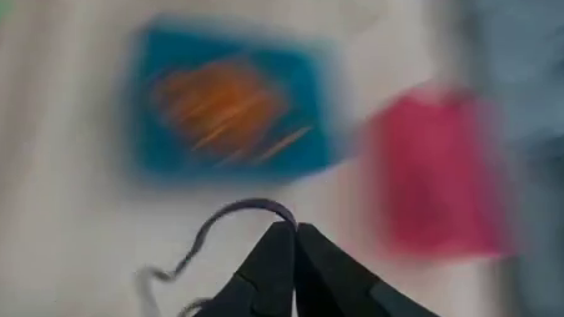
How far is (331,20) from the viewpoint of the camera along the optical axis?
20.76 inches

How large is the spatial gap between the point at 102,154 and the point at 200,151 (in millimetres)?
82

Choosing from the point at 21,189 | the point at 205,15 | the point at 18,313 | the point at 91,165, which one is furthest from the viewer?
the point at 205,15

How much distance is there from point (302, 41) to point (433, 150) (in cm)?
22.0

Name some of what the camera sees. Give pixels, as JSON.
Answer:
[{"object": "dark rubber band", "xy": [248, 204]}]

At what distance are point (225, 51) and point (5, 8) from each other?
0.188 m

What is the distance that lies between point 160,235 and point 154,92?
0.127 metres

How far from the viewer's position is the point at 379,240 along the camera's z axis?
1.470ft

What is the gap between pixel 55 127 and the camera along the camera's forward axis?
31.5 centimetres

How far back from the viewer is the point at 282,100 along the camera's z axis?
0.433m

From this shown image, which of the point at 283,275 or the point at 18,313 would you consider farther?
the point at 18,313

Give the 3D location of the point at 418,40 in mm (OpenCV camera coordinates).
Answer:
(199, -173, 611)

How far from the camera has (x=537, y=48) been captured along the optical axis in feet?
7.415

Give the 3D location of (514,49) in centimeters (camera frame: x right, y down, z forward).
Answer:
(127.9, -60.2, 231.7)

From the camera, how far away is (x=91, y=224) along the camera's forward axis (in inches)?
12.02

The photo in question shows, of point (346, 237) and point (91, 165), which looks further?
point (346, 237)

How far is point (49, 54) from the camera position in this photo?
0.331 meters

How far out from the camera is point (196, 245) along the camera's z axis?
0.342 m
